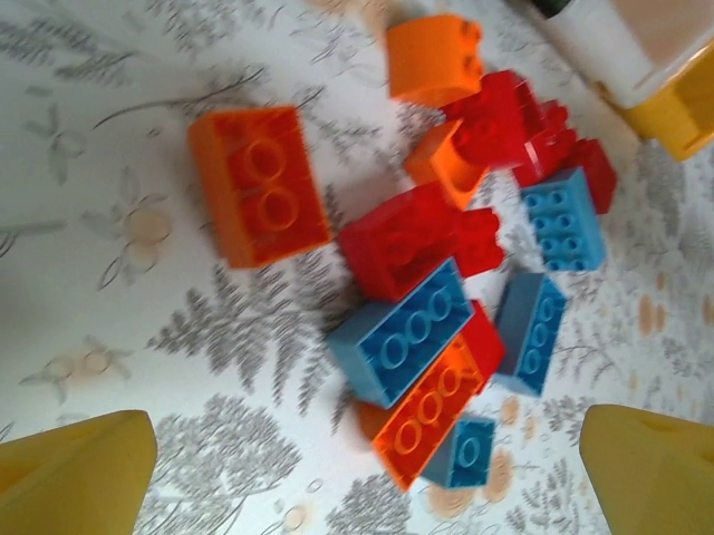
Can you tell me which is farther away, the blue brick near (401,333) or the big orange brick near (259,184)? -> the blue brick
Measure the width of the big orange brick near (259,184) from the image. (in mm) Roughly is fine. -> 36 mm
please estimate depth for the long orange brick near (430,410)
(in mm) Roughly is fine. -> 189 mm
